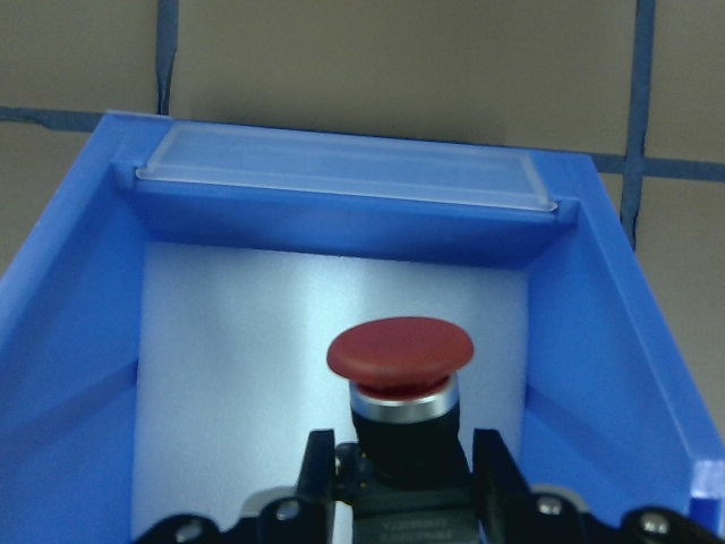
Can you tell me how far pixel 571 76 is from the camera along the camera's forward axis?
266mm

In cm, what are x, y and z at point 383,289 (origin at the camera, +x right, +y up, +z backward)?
(0.8, -0.8, -23.7)

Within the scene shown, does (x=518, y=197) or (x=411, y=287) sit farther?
(x=411, y=287)

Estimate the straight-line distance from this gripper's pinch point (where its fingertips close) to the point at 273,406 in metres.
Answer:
0.092

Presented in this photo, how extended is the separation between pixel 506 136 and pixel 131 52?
0.190m

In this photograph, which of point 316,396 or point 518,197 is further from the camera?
point 316,396

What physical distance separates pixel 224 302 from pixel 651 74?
0.791 ft

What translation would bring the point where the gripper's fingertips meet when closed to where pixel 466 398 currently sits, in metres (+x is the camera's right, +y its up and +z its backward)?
(0.034, 0.000, -0.080)

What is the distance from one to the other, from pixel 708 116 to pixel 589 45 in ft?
0.238

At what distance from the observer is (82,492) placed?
18.7 cm

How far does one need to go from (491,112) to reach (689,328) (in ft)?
0.504

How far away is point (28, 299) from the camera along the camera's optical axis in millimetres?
148

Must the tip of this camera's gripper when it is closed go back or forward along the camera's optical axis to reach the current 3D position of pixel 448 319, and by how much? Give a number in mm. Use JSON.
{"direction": "forward", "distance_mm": 79}

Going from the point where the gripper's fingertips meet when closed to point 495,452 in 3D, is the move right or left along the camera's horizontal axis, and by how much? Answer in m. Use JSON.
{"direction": "right", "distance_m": 0.023}

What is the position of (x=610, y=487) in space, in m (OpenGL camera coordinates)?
(0.080, -0.071, -0.172)

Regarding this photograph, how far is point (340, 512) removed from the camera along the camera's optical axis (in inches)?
7.03

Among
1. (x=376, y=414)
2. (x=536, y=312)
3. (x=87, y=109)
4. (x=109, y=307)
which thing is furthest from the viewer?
(x=87, y=109)

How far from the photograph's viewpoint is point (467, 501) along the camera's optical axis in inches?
5.33

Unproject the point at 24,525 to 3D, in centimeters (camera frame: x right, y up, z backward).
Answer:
(-9.9, -7.4, -15.2)

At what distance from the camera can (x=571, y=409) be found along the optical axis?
19.9 cm

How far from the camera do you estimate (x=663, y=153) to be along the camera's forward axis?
27.1cm

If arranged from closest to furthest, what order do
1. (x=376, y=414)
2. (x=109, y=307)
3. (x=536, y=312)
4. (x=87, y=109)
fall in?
(x=376, y=414) → (x=109, y=307) → (x=536, y=312) → (x=87, y=109)

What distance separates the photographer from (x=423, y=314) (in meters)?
0.238

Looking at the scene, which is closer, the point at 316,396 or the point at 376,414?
the point at 376,414

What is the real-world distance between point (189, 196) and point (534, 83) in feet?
0.587

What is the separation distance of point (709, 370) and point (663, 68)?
0.523ft

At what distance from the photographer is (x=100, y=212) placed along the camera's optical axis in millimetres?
184
